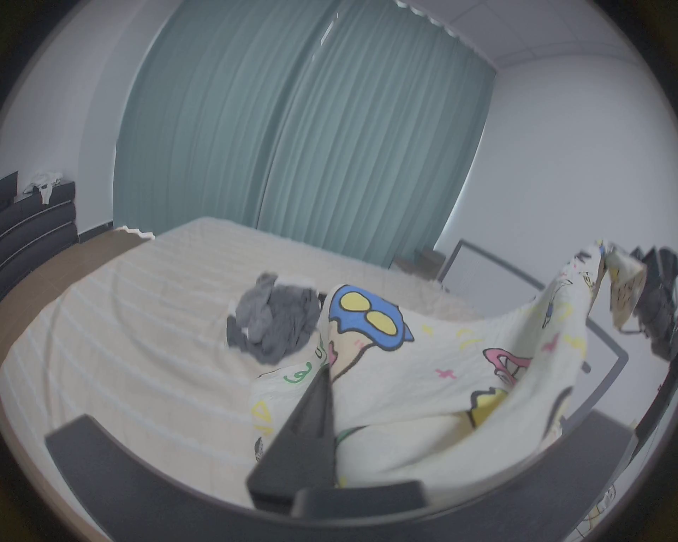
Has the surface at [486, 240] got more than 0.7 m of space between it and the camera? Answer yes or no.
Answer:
yes
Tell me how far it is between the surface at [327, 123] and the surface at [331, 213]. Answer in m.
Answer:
0.70 m
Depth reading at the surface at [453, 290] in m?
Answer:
1.35 m
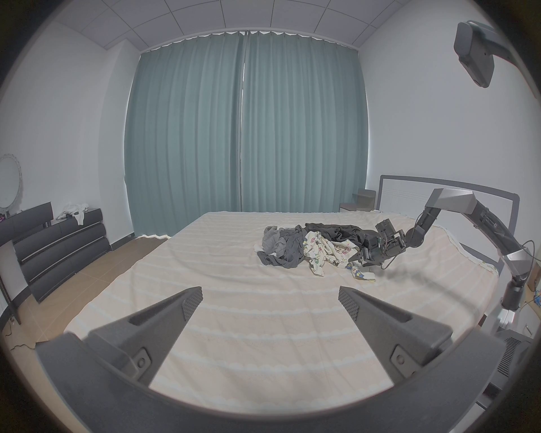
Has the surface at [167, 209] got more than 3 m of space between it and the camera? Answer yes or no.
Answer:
no
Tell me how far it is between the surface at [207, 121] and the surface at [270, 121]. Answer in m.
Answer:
0.72 m
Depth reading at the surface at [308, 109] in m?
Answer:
1.48 m
